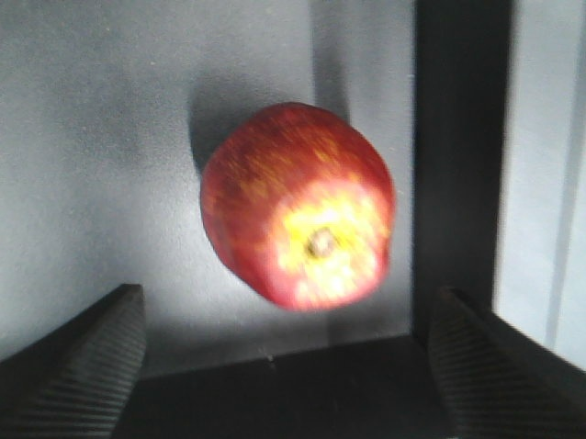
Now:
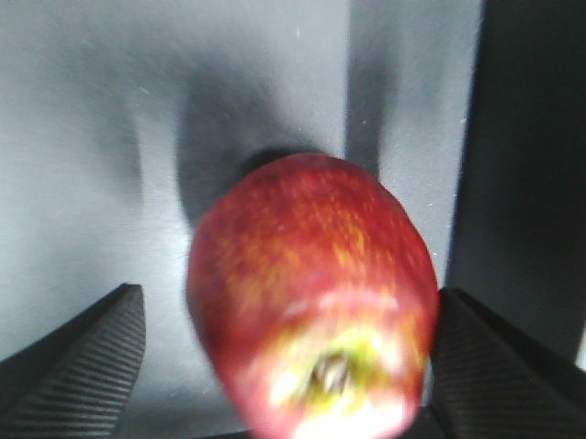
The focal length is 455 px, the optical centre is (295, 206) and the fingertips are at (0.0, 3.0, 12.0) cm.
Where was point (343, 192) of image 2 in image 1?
[317, 120]
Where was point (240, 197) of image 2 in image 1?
[240, 135]
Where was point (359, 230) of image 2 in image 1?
[332, 141]
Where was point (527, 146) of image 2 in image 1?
[458, 90]
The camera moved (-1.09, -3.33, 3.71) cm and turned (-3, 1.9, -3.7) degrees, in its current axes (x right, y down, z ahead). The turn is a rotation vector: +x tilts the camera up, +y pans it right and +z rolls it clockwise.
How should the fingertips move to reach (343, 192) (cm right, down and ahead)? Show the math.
In image 1: (317, 120)
Lens distortion: small
Corrected for the turn = (317, 120) rotated by (3, -1.9, 3.7) degrees = (308, 96)
Disparity in y = 96 - 192 = -96 px
Pixels from centre = 96 - 206 = -110 px
Depth = (focal length * move down - pixels from centre * move ahead) / disparity = (455 * (-3.33) - (-110) * 3.71) / (-96) = (-1515.15 - (-408.1)) / (-96) = -1107.05 / (-96) = 11.5 cm
Right of the camera = (x - centre x) * depth / focal length = (343 - 295) * 11.5 / 455 = 1.2 cm
Down from the camera = (y - centre y) * depth / focal length = (192 - 206) * 11.5 / 455 = -0.4 cm
Offset = (right, down, depth) - fingertips = (1.2, -0.4, 11.5) - (0.0, 3.0, 12.0) = (1.2, -3.4, -0.5) cm
Between the fingers? no
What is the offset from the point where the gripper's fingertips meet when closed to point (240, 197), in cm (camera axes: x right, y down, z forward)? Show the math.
In image 1: (240, 135)
Lens distortion: small
Corrected for the turn = (240, 135) rotated by (3, -1.9, 3.7) degrees = (230, 106)
Disparity in y = 106 - 197 = -91 px
Pixels from centre = 106 - 206 = -100 px
Depth = (focal length * move down - pixels from centre * move ahead) / disparity = (455 * (-3.33) - (-100) * 3.71) / (-91) = (-1515.15 - (-371)) / (-91) = -1144.15 / (-91) = 12.6 cm
Right of the camera = (x - centre x) * depth / focal length = (240 - 295) * 12.6 / 455 = -1.5 cm
Down from the camera = (y - centre y) * depth / focal length = (197 - 206) * 12.6 / 455 = -0.2 cm
Offset = (right, down, depth) - fingertips = (-1.5, -0.2, 12.6) - (0.0, 3.0, 12.0) = (-1.5, -3.2, 0.6) cm
Between the fingers? no
